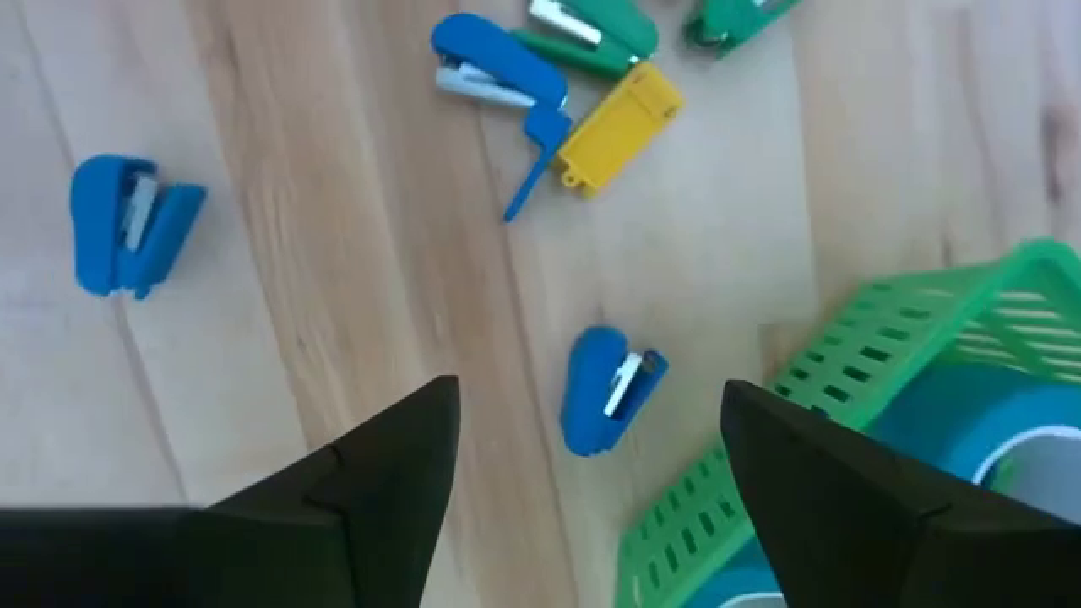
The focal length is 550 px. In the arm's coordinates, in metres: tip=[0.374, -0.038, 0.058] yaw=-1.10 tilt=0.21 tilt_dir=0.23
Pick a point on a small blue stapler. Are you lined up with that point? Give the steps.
Small blue stapler: pixel (602, 392)
Going straight down, the gripper lands at: (563, 330)
Offset right in the picture: about 0.011 m
Offset up in the picture: about -0.017 m
Picture right, in the arm's axes = (cos(yaw), sin(yaw)) = (cos(-1.10), sin(-1.10)) = (0.454, -0.891)
Picture up, in the arm's axes = (-sin(yaw), cos(yaw)) = (0.891, 0.454)
Move = offset right * picture right + offset up * picture up = 0.011 * (0.454, -0.891) + (-0.017) * (0.891, 0.454) = (-0.010, -0.018) m
Target = tip + move = (0.374, -0.038) + (-0.010, -0.018) = (0.364, -0.056) m
Distance to move = sqrt((-0.010)^2 + (-0.018)^2) = 0.021 m
Lined up (within 0.02 m)? 0.021 >= 0.02, so no
